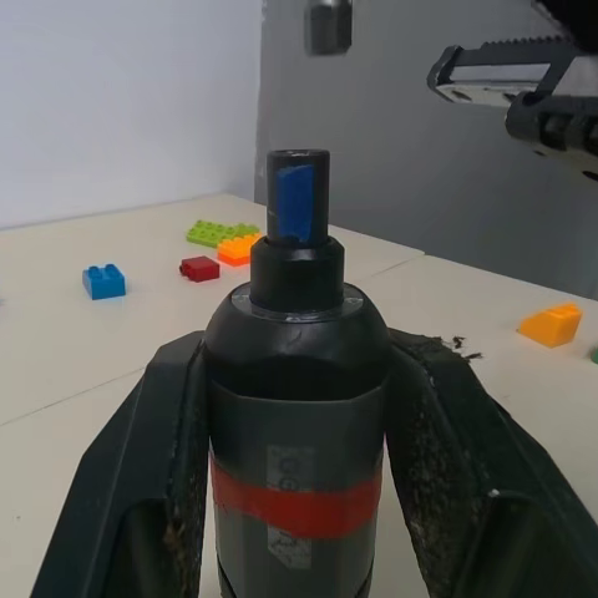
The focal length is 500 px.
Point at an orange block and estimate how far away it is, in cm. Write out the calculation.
Location: (552, 327)
Edge pixels: (527, 336), (581, 318)
Apparent size = √((581 - 527)² + (336 - 318)²) = 57 px
True size ≈ 4.6 cm
Distance from the camera = focal length · true size / apparent size = 500 · 4.6 / 57 = 40.4 cm
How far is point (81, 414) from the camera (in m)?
0.30
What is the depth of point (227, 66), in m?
0.82
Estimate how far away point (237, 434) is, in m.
0.08
